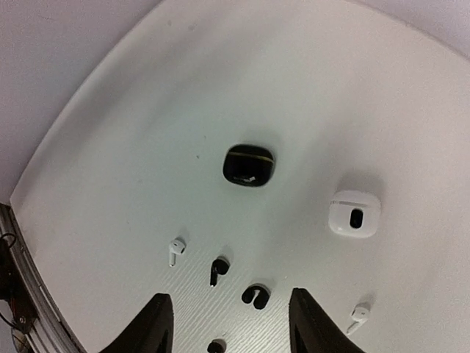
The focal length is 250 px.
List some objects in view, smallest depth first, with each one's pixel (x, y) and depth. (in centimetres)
1. white earbud: [360, 314]; 20.4 cm
2. black earbud: [262, 299]; 23.5 cm
3. black earbud: [220, 266]; 25.6 cm
4. white earbud: [177, 247]; 27.3 cm

